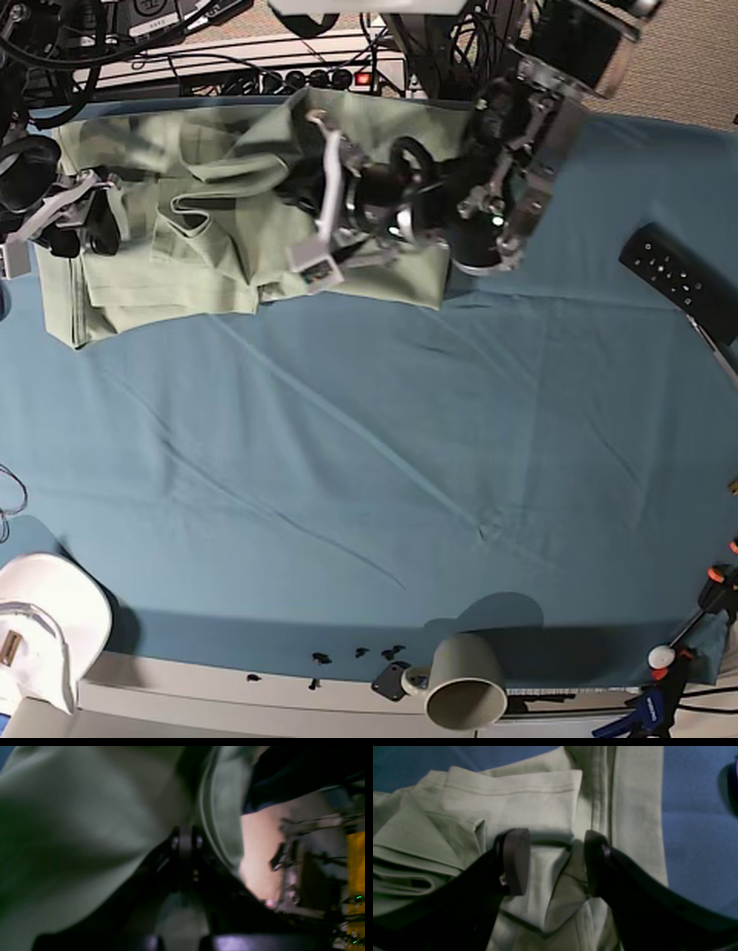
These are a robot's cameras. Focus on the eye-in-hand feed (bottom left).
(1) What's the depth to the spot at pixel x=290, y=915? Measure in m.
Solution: The camera is 1.525 m from the spot at pixel x=290, y=915.
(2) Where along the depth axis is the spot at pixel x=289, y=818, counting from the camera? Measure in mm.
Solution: Estimated at 1859 mm.
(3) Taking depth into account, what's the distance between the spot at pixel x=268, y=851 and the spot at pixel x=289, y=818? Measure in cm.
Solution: Looks like 63.1 cm.
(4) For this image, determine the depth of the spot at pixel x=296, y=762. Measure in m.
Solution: Somewhere near 0.581 m.
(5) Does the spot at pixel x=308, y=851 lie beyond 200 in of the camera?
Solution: no
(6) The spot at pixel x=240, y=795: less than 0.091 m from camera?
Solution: no
